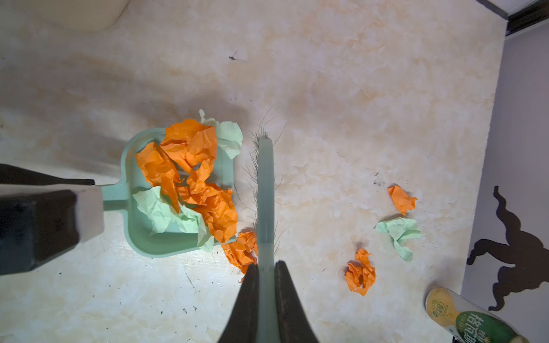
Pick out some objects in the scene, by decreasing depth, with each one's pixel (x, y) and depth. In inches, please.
- crumpled light green paper: [400, 229]; 13.9 in
- crumpled orange paper: [403, 202]; 13.9 in
- crumpled orange paper: [359, 280]; 13.2 in
- beverage can: [468, 323]; 12.4 in
- crumpled orange paper: [241, 253]; 11.5 in
- crumpled light green paper: [229, 135]; 9.8 in
- crumpled orange paper: [218, 211]; 9.7 in
- crumpled light green paper: [163, 216]; 9.4 in
- crumpled orange paper: [157, 168]; 8.8 in
- crumpled orange paper: [192, 145]; 8.5 in

